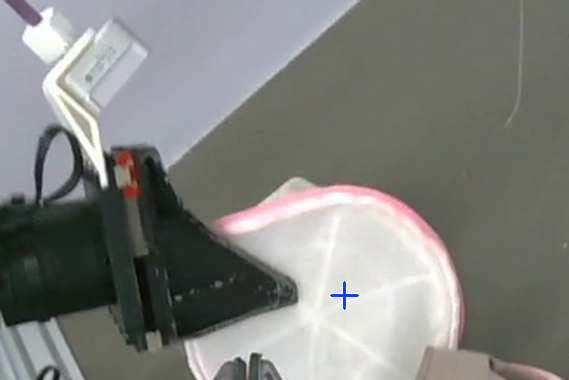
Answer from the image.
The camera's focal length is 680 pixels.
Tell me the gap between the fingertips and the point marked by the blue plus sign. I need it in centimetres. Around 24.1cm, I'd say.
